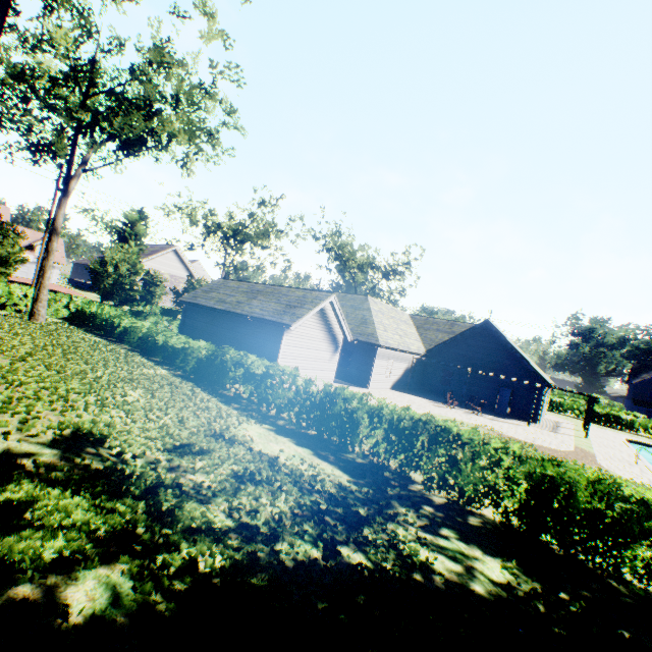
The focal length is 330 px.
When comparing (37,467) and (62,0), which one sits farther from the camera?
(62,0)

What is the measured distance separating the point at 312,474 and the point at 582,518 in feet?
17.8

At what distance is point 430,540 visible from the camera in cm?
611

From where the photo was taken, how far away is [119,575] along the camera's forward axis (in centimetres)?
301

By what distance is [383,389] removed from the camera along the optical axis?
26.2 m

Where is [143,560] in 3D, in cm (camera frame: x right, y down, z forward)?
(-175, 224, 311)

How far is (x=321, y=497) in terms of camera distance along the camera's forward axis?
21.2 ft

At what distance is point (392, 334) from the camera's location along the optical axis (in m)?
28.5

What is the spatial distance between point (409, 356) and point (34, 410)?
87.8 feet

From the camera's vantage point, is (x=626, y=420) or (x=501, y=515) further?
(x=626, y=420)

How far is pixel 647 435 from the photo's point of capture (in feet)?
120

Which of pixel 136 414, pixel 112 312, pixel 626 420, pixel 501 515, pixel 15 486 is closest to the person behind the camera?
pixel 15 486

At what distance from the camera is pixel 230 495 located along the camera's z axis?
5.23m

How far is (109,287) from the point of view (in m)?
29.7

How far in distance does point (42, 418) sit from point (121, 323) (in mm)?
17269

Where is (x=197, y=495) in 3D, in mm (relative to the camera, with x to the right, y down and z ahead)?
(-1977, 2602, 5000)

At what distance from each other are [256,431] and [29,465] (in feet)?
19.0

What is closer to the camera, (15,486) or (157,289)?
(15,486)

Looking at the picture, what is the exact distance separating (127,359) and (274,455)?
10.1 metres

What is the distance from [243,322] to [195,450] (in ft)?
41.5

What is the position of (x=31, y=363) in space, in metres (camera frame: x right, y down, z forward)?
(-7.70, 0.97, 8.51)

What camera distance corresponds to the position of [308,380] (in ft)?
36.4

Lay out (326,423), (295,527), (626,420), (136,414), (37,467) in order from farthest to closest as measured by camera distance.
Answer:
1. (626,420)
2. (326,423)
3. (136,414)
4. (295,527)
5. (37,467)
